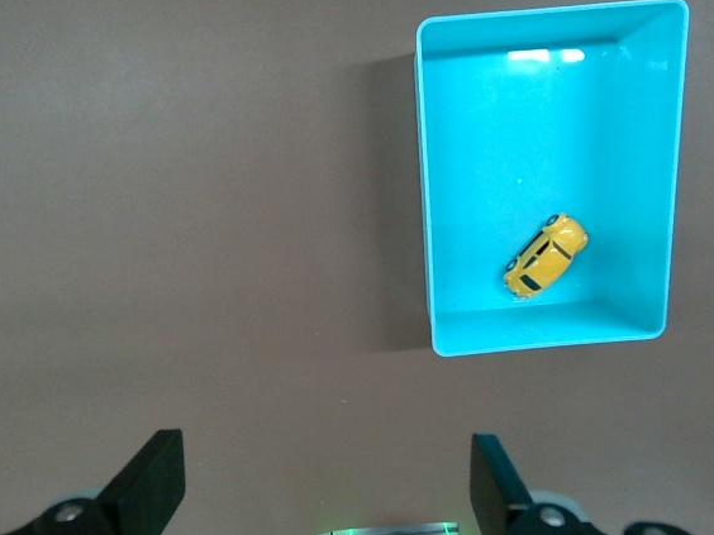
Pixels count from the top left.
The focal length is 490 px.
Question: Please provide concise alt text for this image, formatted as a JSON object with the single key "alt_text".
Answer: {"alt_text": "A yellow toy car inside a blue rectangular container on a plain grey-brown surface, with two black gripper fingers at the lower edge of the view."}

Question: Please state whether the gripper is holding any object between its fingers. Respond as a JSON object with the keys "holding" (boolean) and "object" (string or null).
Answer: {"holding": false, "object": null}

Question: What distance separates the car at pixel <547, 256> from the camera?
Answer: Approx. 537 millimeters.

Question: How far from the camera would you say the spot at pixel <275, 472> is?
Answer: Approx. 647 millimeters.

Question: Depth difference? the spot at pixel <418, 435> vs. the spot at pixel <114, 98>.
Answer: Approx. 95 millimeters.

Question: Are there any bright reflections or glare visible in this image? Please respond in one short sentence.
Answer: Yes, bright reflections are visible on the glossy inner surface near the top of the blue container.

Question: Which has the lower depth value, the spot at pixel <636, 87> or the spot at pixel <524, 371>?
Answer: The spot at pixel <636, 87>.

